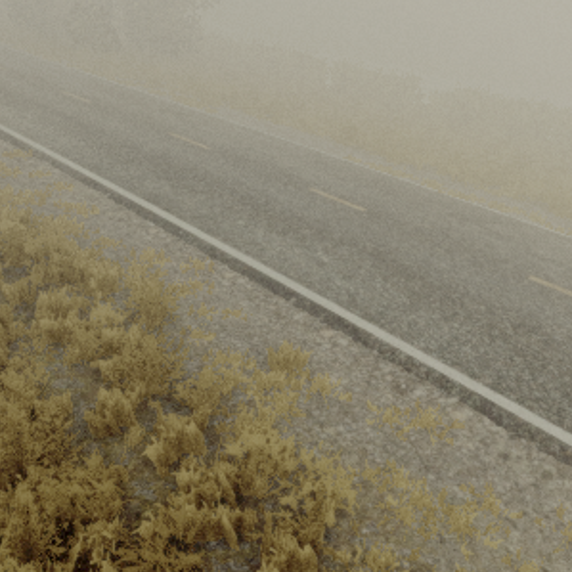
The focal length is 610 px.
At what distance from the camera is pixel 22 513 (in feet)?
14.6

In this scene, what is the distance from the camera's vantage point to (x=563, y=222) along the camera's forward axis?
571 inches

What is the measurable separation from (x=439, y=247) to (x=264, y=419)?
5.77 metres

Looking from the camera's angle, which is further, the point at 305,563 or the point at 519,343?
the point at 519,343

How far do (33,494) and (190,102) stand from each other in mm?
19012

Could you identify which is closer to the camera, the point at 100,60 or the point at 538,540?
the point at 538,540

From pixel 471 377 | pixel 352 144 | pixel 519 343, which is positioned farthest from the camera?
pixel 352 144

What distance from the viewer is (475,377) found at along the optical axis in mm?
7157

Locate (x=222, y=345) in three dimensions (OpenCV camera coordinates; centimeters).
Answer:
(-74, 67, 736)

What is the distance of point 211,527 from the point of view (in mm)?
4811

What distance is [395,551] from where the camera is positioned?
4.96m

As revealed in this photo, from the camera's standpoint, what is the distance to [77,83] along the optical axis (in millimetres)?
21470

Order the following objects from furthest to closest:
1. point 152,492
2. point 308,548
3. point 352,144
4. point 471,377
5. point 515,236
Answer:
point 352,144 > point 515,236 > point 471,377 > point 152,492 > point 308,548

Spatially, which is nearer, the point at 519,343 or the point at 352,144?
the point at 519,343

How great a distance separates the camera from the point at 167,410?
6.14m

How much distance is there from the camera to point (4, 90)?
60.2 ft

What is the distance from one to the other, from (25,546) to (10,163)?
999cm

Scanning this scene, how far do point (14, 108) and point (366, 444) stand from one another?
1475 cm

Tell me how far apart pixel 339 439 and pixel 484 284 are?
4.54 m

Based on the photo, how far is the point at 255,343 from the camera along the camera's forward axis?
7.50 meters
